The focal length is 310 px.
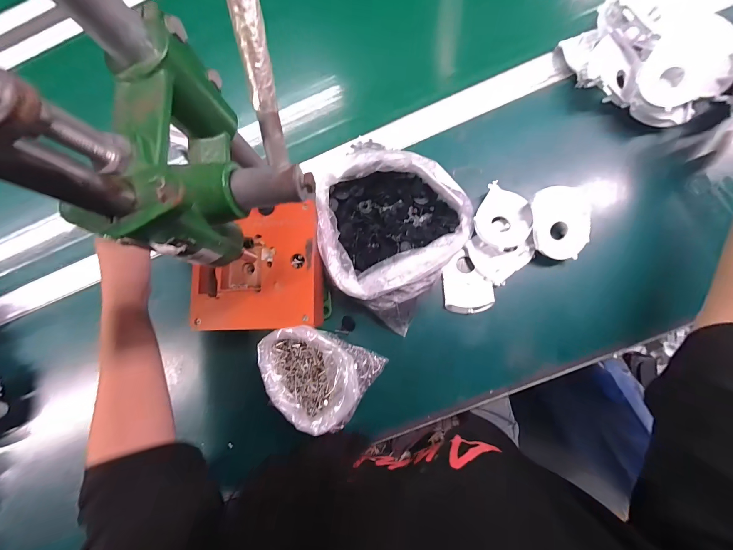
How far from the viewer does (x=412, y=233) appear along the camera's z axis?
41.0cm

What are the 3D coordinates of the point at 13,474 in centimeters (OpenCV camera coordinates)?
(-49.0, 27.7, 43.3)

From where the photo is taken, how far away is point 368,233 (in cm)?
41.5

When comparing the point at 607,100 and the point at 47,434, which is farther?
the point at 47,434

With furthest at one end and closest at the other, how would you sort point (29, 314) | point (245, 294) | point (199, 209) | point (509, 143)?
point (29, 314), point (509, 143), point (245, 294), point (199, 209)

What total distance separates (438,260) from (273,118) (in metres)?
0.245

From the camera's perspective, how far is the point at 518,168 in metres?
0.412

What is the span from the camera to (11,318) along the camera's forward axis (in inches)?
18.52

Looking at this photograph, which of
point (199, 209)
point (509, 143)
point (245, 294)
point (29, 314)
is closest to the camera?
point (199, 209)

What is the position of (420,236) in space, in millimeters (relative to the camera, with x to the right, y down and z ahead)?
(71, -49, 405)

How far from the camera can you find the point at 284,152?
20.8 centimetres

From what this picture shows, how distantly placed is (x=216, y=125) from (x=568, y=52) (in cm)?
45.9

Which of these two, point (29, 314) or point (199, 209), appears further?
point (29, 314)

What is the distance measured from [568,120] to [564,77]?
67 millimetres

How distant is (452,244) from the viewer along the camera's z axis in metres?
0.379

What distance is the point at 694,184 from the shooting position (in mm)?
396

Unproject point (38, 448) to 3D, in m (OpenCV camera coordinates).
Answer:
(-0.467, 0.247, 0.445)

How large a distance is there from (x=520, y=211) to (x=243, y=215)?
327 mm

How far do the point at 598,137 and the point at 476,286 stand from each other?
0.839 ft

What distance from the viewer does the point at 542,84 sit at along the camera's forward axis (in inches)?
16.81

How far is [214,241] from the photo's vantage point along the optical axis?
0.233 metres

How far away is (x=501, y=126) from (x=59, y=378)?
724 mm
